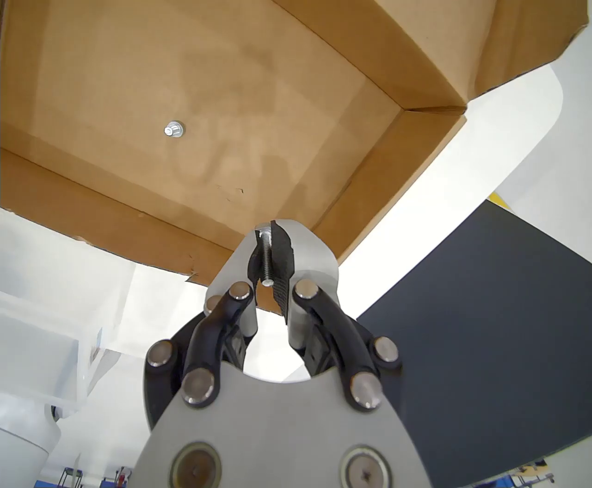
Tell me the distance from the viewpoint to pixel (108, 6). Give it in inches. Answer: 5.3 inches
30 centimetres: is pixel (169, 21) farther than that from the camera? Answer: no
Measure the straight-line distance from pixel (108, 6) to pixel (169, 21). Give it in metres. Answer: 0.042 metres
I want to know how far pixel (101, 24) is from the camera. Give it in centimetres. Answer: 13.9 centimetres
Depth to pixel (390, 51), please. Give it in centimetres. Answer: 12.1 centimetres
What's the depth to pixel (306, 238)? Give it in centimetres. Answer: 10.9 centimetres
